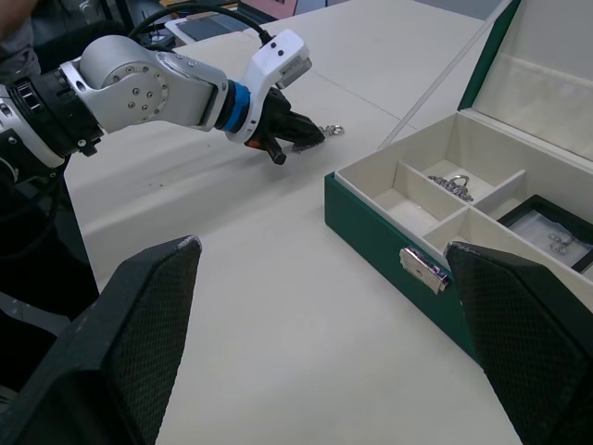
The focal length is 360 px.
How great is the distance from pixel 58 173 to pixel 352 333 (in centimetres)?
26.6

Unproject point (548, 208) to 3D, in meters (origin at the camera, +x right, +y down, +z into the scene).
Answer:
(0.216, -0.012, 0.307)

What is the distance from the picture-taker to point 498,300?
0.258 ft

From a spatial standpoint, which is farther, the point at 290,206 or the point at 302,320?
the point at 290,206

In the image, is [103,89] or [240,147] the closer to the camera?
[103,89]

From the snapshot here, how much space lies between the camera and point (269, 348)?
0.261 metres

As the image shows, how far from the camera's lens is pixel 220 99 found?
32.0 cm

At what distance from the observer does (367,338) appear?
26.0 cm

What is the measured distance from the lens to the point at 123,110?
0.276m

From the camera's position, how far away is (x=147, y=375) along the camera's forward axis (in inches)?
2.63

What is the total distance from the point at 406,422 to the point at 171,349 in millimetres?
195

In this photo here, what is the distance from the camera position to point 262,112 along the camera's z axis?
35.2 cm

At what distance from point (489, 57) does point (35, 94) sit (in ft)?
1.252

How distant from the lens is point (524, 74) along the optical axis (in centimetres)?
31.9

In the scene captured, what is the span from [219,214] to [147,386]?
30.3cm

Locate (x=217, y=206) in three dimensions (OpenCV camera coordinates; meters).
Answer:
(-0.082, -0.016, 0.372)

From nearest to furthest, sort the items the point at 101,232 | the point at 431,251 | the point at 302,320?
the point at 431,251
the point at 302,320
the point at 101,232

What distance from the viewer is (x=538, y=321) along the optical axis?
0.216 feet

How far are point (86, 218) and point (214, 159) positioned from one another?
15.0 cm

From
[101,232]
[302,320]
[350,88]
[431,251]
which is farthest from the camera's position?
[350,88]

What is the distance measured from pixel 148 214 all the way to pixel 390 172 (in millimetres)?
246

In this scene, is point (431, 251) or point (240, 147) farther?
point (240, 147)

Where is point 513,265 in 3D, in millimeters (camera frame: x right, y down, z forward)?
(46, 9, 75)
